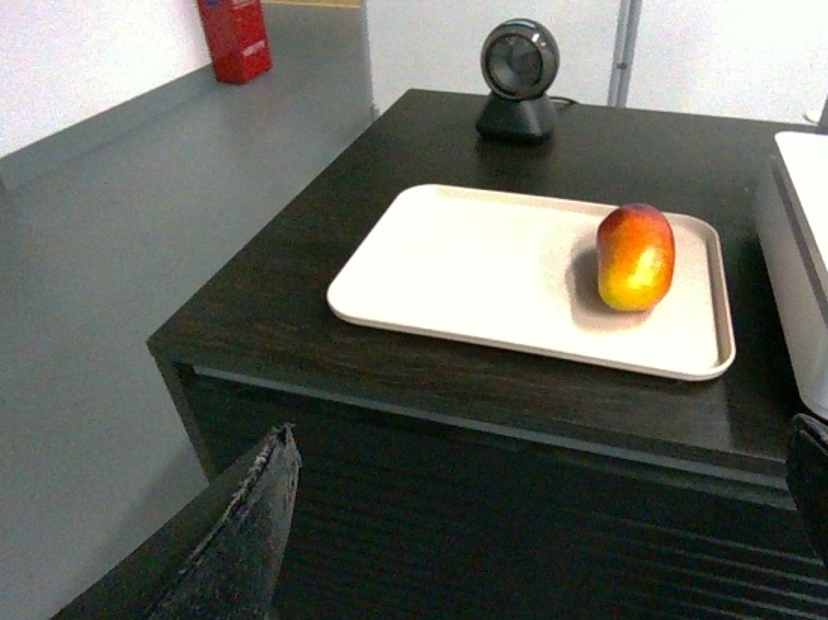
- Looking at this photo, is the round black scanner or the black checkout counter farther from where the picture was taken?
= round black scanner
- Tell me the distance between the black checkout counter and the round black scanner. [inches] Round it. Leave out the unit.
= 20
- Along its longest axis, how long is the round black scanner in inches? Round it. Leave out the unit.
= 5
- So which is further, the dark red mango or the beige tray?
= beige tray
- Width of the dark red mango please. [inches] Round it. Leave out the unit.
= 2
- Quick one: is the round black scanner under 7 inches wide? (yes/no)
= yes
